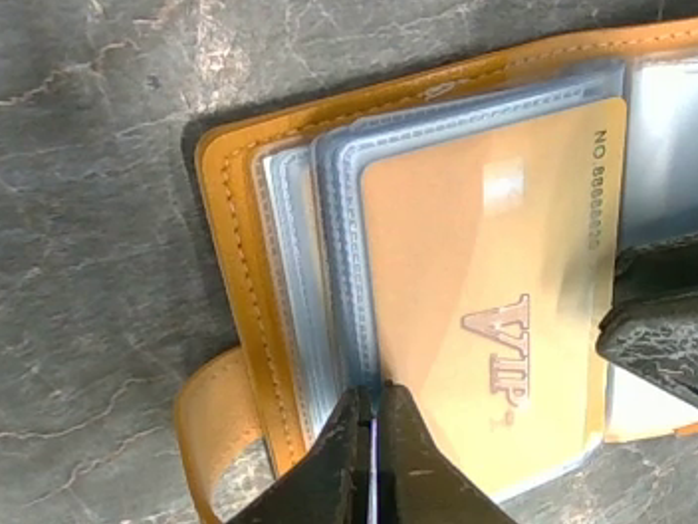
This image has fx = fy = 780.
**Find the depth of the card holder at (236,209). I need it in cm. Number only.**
13.0

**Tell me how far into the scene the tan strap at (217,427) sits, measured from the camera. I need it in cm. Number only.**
14.6

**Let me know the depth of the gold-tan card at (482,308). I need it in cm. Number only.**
14.9

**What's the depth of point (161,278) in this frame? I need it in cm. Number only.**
13.4

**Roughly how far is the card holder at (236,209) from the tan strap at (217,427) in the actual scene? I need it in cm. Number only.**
4.3

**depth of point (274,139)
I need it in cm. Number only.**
12.8

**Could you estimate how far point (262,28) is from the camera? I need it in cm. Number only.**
12.5

